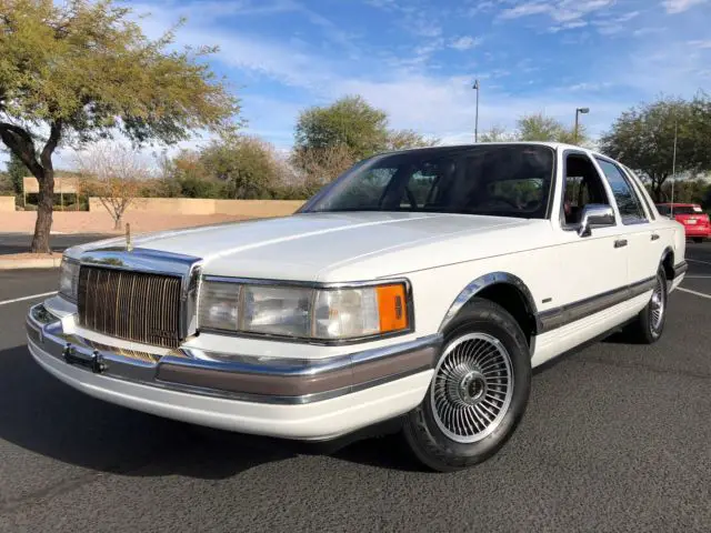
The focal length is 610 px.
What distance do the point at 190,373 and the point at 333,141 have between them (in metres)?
45.1

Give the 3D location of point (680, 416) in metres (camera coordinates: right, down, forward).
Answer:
(1.99, 0.92, 3.75)

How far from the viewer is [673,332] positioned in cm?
621

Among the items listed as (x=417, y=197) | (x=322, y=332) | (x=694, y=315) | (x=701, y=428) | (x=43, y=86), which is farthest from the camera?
(x=43, y=86)

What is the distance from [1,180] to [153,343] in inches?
3230

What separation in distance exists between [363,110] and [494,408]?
46.6m

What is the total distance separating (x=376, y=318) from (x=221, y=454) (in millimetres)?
1348

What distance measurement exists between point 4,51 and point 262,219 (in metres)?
11.2

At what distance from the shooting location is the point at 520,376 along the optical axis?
3.16 metres

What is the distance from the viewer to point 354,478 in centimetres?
293

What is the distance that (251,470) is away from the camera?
9.96ft

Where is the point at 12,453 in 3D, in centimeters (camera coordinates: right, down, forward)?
(-182, 99, 325)

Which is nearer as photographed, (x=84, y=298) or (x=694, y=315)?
(x=84, y=298)

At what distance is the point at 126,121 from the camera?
1538 cm

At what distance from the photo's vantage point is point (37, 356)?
3.21 metres

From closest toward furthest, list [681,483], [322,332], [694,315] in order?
[322,332]
[681,483]
[694,315]

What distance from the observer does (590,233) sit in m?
3.88

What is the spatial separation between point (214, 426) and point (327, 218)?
5.58 ft

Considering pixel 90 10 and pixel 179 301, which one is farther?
pixel 90 10

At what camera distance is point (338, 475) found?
2.97 metres

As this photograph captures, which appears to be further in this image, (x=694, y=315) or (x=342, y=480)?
(x=694, y=315)

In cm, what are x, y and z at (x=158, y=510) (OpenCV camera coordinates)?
(-85, 105, 264)

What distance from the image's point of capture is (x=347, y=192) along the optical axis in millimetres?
4551
